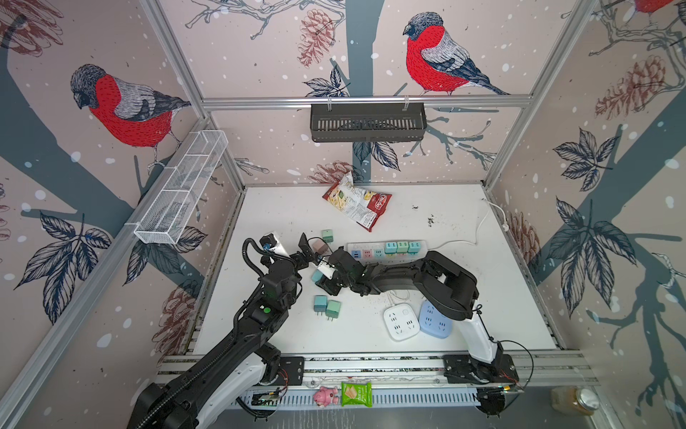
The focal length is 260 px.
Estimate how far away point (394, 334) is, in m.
0.789
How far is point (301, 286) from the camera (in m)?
0.729
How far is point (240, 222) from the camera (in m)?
1.118
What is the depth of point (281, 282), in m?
0.576
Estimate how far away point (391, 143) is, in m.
1.122
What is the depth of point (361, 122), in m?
1.076
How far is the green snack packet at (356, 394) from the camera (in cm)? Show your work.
True span ≈ 9.1 cm
Edge pixels: (339, 392), (373, 395)
Span in the image = √((373 - 339)² + (395 - 392)²) = 34 px
Distance = focal length · true span / span in the image = 260 · 9.1 / 34 = 69.6 cm
